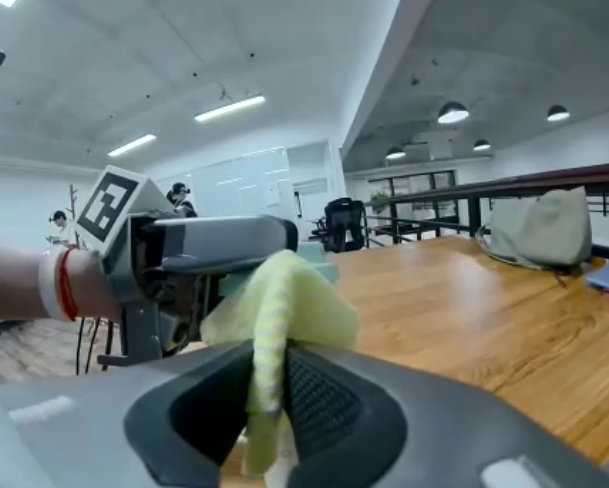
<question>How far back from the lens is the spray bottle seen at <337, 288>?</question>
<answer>I'd need a view that shows the spray bottle, and this one doesn't.</answer>
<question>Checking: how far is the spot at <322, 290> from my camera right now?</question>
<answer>0.11 metres or so.</answer>
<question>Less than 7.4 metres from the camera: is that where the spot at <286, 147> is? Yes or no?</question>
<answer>yes</answer>
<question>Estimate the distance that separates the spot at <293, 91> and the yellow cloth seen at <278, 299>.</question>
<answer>Roughly 4.74 metres.</answer>
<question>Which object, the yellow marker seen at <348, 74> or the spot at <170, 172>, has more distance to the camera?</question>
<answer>I don't see the yellow marker anywhere in the frame.</answer>
